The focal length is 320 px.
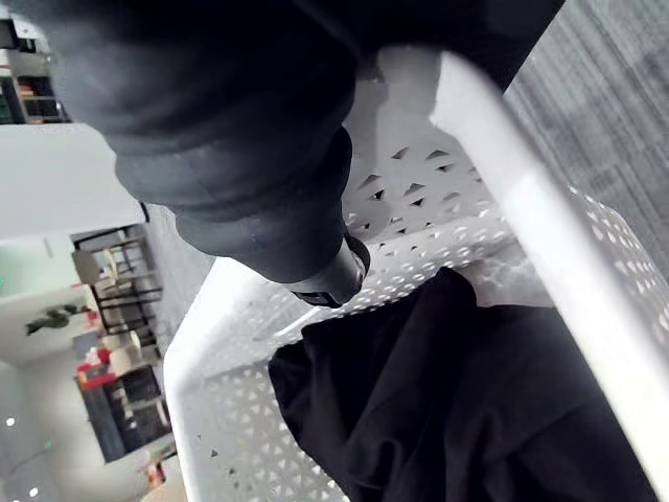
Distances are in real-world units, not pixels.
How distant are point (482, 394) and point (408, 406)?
0.035m

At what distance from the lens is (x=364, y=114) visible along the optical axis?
75 mm

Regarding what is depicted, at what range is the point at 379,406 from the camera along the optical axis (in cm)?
16.1

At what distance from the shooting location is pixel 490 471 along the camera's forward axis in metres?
0.134

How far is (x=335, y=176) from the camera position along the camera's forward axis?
0.211 feet

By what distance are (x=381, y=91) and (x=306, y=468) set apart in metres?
0.255

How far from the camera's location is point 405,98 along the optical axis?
75mm

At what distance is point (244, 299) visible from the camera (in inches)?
5.47

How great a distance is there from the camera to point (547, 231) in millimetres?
64

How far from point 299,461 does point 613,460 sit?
0.191m

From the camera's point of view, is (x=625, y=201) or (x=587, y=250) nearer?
(x=587, y=250)

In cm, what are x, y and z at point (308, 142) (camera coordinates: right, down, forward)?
(-0.3, -2.0, 5.4)

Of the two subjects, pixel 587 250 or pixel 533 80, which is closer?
pixel 587 250

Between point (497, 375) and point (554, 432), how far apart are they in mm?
28

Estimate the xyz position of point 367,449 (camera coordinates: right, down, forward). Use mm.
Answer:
(21, 93, 158)

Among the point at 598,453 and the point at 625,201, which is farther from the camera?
the point at 625,201

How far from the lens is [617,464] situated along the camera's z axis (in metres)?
0.113
